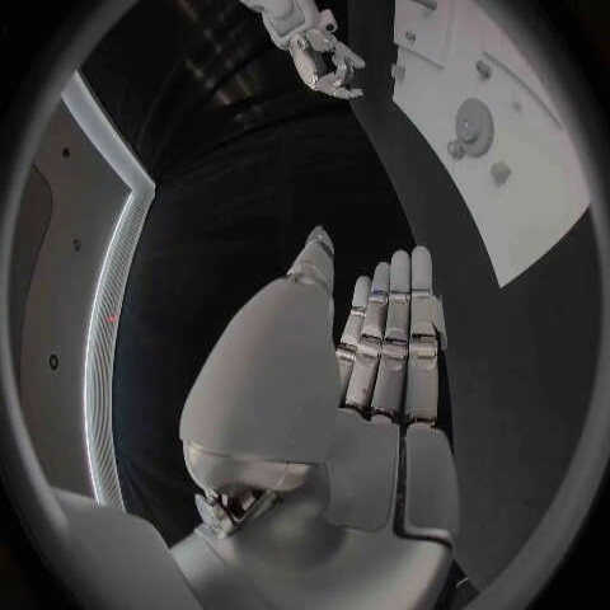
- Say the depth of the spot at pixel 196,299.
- 758 mm.
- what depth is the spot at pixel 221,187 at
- 941 mm.
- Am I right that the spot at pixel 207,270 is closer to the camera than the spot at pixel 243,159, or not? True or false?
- True.
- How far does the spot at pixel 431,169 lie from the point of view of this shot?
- 226 mm.
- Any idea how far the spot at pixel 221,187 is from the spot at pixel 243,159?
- 231 mm.
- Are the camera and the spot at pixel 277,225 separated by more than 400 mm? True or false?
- True.
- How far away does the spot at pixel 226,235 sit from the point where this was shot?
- 824 mm.
